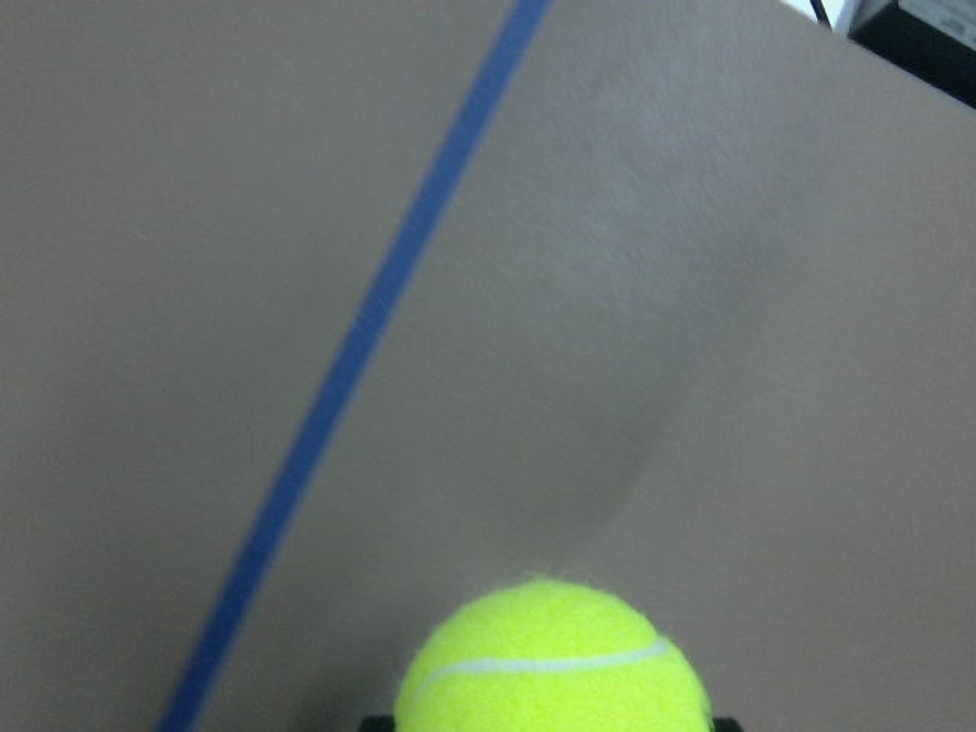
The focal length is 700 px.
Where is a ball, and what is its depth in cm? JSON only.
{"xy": [543, 654], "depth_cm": 12.7}
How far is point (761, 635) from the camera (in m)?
0.255
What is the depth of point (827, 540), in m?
0.258
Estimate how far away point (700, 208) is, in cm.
26.1
